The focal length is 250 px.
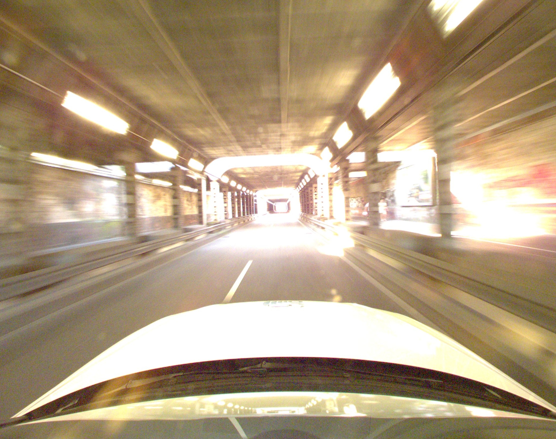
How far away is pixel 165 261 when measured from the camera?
8151 millimetres

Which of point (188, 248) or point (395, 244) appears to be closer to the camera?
point (395, 244)

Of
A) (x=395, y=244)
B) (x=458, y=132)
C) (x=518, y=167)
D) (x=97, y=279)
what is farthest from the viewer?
(x=518, y=167)

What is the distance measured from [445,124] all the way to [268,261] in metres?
5.25

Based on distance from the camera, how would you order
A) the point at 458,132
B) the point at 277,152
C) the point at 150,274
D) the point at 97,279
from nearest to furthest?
the point at 458,132
the point at 97,279
the point at 150,274
the point at 277,152

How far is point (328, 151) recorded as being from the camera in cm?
1204

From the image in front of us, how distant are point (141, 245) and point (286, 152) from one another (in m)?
9.21

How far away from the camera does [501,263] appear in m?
2.79

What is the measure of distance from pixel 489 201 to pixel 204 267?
39.3 ft

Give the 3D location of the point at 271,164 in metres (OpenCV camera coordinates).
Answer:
(-0.51, -4.04, 17.85)

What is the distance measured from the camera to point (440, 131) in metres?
4.13

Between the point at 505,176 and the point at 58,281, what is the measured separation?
14.5 m

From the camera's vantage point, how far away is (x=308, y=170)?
67.8 feet

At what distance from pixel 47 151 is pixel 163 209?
1222 centimetres

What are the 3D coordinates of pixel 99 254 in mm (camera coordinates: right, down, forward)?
(-4226, 802, 5857)

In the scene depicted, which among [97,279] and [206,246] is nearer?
[97,279]

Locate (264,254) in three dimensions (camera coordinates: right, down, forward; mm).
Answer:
(-472, 1161, 8419)

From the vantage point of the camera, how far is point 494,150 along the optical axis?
10.1 meters

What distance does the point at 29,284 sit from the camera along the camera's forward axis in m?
4.22

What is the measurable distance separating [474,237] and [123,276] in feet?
35.3

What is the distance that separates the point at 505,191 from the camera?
983 centimetres

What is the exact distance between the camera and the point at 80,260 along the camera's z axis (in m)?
5.27
